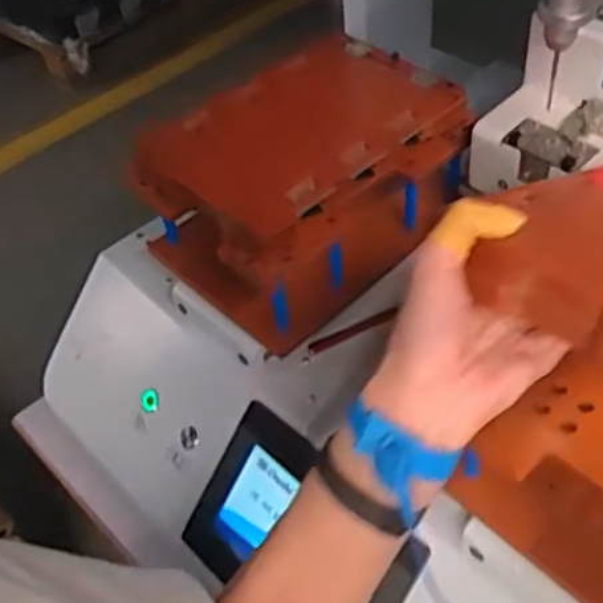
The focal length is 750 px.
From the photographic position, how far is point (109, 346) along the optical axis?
0.783 metres

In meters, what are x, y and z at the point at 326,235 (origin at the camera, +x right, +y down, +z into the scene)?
(0.021, -0.055, 0.611)

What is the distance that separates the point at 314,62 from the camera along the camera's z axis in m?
0.688

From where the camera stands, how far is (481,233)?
37.2 cm

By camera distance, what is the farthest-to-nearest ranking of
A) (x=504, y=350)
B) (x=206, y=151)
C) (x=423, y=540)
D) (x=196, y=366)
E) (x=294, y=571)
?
(x=196, y=366)
(x=206, y=151)
(x=423, y=540)
(x=294, y=571)
(x=504, y=350)

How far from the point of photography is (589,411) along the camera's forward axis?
47.9 centimetres

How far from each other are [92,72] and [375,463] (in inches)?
80.27

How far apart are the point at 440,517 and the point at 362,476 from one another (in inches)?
7.61

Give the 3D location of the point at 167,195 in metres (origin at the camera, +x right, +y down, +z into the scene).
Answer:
(-0.111, -0.089, 0.629)

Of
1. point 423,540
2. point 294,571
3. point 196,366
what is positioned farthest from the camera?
point 196,366

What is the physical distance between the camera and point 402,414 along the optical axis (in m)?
0.367

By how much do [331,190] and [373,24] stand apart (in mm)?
414

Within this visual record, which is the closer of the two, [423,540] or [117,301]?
[423,540]

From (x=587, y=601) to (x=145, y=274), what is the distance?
51.6cm

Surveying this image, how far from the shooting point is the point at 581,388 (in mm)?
487

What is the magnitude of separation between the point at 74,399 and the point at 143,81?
5.249 feet

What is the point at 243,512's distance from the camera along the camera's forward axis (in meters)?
0.681

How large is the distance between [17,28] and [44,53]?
0.454 feet

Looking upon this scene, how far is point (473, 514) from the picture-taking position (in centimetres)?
54.1

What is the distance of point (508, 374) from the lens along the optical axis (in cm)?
37.6

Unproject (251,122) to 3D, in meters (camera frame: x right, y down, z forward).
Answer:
(-0.044, -0.158, 0.653)

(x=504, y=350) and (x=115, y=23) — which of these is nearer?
(x=504, y=350)

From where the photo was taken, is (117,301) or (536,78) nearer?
(536,78)
